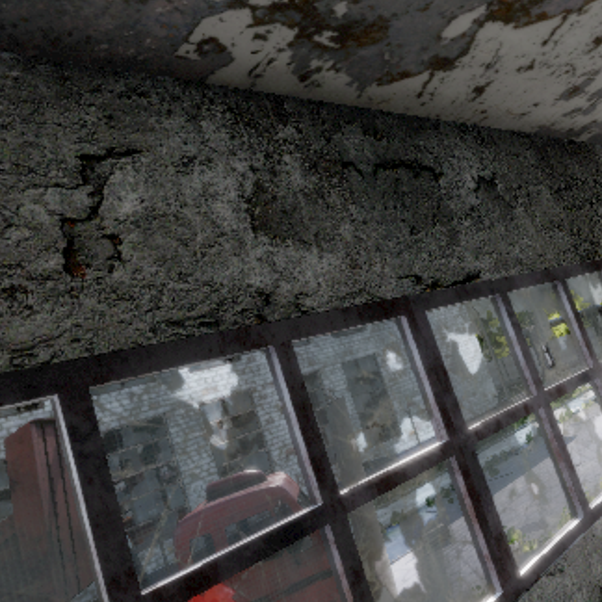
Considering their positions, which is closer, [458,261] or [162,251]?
[162,251]

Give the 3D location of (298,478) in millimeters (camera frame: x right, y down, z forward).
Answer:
(139, 8913, 31062)

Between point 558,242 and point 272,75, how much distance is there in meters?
4.05

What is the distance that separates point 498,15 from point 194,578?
4404 millimetres

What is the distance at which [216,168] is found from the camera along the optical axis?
420cm

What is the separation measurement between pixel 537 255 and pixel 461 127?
5.45 ft

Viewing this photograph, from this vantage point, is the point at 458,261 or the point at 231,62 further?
the point at 458,261

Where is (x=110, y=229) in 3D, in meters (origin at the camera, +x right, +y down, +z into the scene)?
(-1.04, -0.42, 3.64)

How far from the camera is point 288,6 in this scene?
149 inches

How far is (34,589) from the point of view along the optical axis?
937cm

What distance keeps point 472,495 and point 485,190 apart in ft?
10.5

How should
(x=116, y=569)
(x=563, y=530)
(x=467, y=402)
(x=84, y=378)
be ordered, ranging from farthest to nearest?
1. (x=467, y=402)
2. (x=563, y=530)
3. (x=84, y=378)
4. (x=116, y=569)

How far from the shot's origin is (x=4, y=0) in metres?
3.30

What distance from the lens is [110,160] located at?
379 centimetres

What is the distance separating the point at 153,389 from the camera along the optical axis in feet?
94.1

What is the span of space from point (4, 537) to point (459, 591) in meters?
8.63

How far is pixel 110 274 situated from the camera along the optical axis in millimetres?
3549

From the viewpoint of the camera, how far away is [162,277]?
3.71 metres

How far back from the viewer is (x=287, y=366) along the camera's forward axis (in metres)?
4.02

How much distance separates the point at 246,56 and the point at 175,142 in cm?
79

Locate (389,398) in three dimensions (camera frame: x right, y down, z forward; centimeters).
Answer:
(563, 592, 3635)

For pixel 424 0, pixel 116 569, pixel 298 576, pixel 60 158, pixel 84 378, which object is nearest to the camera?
pixel 116 569

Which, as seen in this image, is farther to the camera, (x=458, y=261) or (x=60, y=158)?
(x=458, y=261)
